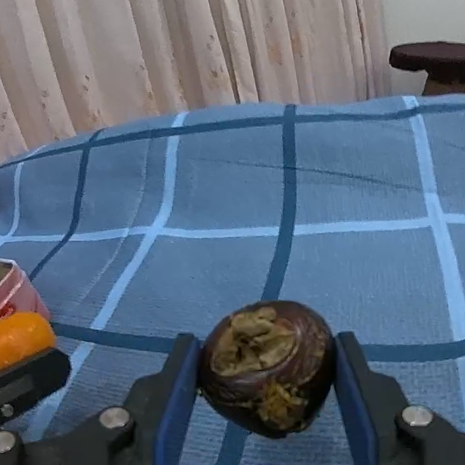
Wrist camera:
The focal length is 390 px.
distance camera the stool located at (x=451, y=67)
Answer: About 62.2 in.
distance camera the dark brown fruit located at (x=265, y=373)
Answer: About 3.9 in.
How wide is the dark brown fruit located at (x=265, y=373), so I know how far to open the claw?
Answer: Something like 1.5 in.
